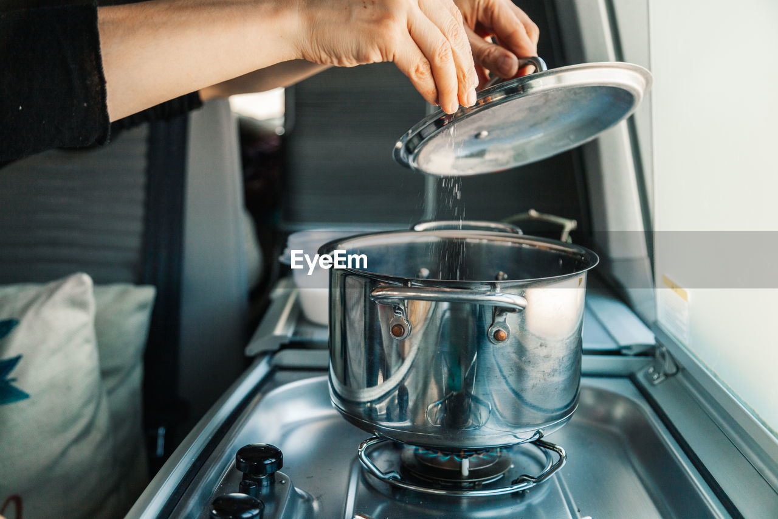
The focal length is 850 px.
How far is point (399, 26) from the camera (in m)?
0.60
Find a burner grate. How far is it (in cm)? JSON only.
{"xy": [452, 468], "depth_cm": 67.9}
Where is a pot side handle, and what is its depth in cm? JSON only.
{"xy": [448, 297], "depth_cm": 56.0}
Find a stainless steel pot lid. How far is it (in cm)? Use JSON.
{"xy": [525, 118], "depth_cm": 69.4}
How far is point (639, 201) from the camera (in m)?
0.97
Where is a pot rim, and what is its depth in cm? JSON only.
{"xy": [476, 236], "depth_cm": 75.6}
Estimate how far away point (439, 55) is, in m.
0.61
